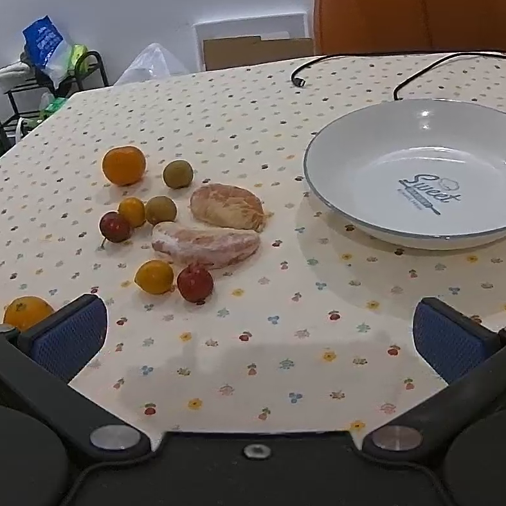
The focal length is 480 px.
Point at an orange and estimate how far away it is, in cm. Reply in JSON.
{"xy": [123, 164], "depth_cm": 45.4}
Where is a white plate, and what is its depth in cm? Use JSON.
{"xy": [424, 173], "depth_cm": 39.6}
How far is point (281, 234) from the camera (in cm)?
36.4
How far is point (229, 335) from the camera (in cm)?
28.7
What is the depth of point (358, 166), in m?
0.412
